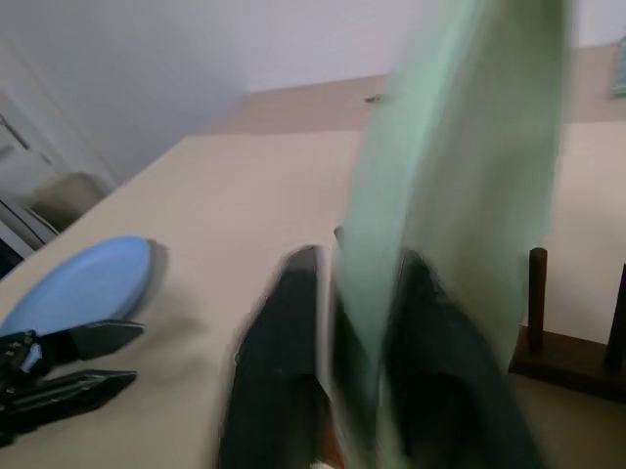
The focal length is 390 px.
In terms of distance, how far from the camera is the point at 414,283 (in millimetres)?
66

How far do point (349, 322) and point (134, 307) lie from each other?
1.317 feet

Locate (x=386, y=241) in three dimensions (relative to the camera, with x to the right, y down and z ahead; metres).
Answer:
(0.013, 0.001, 0.063)

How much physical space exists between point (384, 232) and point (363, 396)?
0.029 metres

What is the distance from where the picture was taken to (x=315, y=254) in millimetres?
77

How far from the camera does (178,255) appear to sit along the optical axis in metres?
0.466

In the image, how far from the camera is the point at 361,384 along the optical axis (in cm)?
6.8

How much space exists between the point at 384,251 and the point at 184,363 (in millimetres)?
295

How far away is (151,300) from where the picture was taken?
16.33 inches

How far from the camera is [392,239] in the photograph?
0.204 ft

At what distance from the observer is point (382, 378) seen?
2.60 inches

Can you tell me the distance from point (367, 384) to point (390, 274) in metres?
0.020

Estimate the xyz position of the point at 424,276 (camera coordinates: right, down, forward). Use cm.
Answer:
(2.1, 0.7, 6.8)

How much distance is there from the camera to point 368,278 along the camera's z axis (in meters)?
0.066

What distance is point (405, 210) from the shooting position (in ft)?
0.201

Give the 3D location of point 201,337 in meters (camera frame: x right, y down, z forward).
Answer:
(-0.092, 0.090, 0.335)
